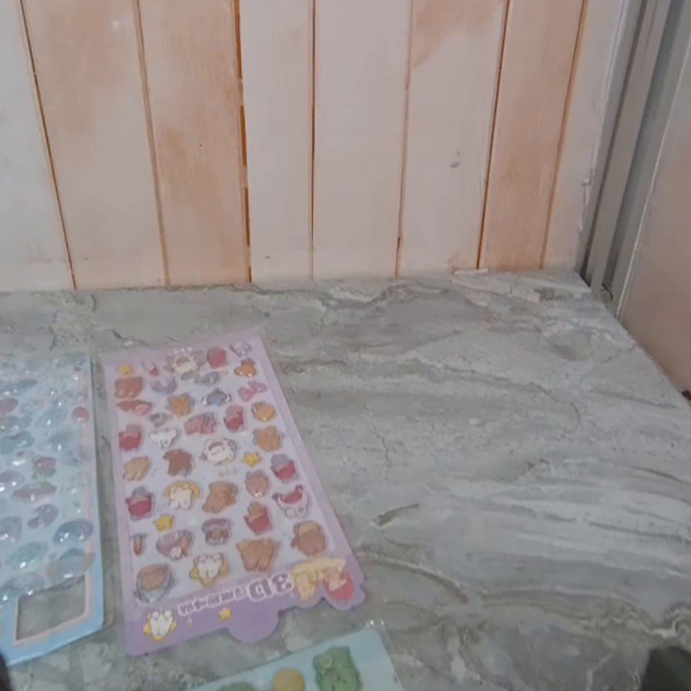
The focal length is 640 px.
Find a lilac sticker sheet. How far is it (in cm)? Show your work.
Location: (234, 550)
Edge pixels: (117, 502), (318, 478)
Span in the image = √((318 - 117)² + (502 - 478)²) = 202 px
Actual span ≈ 9.7 cm
Depth = focal length · actual span / span in the image = 640 · 9.7 / 202 = 30.7 cm
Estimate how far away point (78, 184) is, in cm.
45.4
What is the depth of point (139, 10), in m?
0.411
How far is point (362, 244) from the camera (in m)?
0.488
